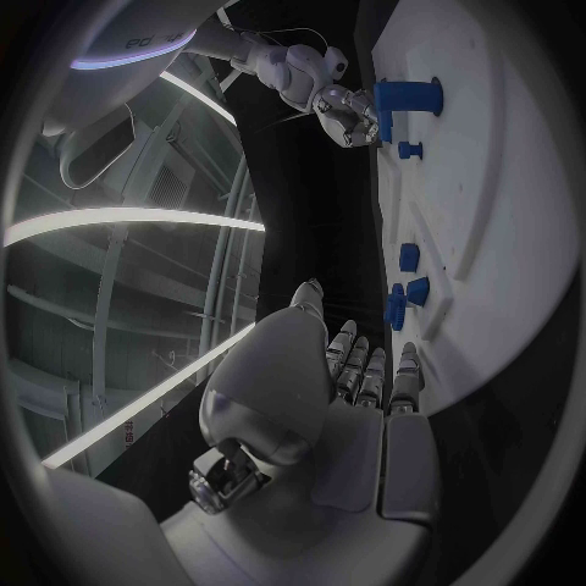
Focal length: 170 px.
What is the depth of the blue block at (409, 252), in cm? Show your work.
Real size ≈ 1.9 cm
Opposite edges: (409, 243), (409, 271)
Size in the image = 271 - 243 = 28 px
Depth = focal length × real size / size in the image = 170 × 1.9 / 28 = 11.5 cm
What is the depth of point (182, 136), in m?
1.845
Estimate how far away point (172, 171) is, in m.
1.871
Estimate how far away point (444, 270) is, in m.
0.075
